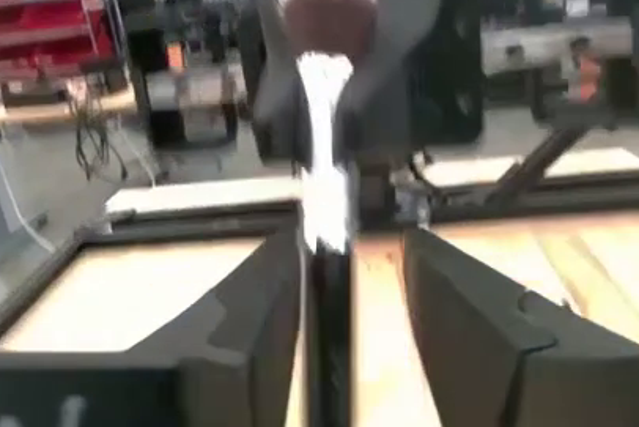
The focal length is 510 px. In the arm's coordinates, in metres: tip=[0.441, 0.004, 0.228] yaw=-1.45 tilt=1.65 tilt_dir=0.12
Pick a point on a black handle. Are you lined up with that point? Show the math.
Black handle: at (331, 293)
Spot straight below the gripper: (355, 254)
Error right in the picture ≈ -0.006 m
Error up in the picture ≈ -0.011 m
Picture right, in the arm's axes = (cos(yaw), sin(yaw)) = (cos(-1.45), sin(-1.45)) = (0.121, -0.993)
Picture up, in the arm's axes = (-sin(yaw), cos(yaw)) = (0.993, 0.121)
Move = error right * picture right + error up * picture up = -0.006 * (0.121, -0.993) + (-0.011) * (0.993, 0.121) = (-0.012, 0.005) m
New position = tip + move = (0.441, 0.004) + (-0.012, 0.005) = (0.429, 0.009) m
Length of the move = sqrt((-0.012)^2 + 0.005^2) = 0.013 m
Lined up (within 0.02 m)? 0.013 < 0.02, so yes
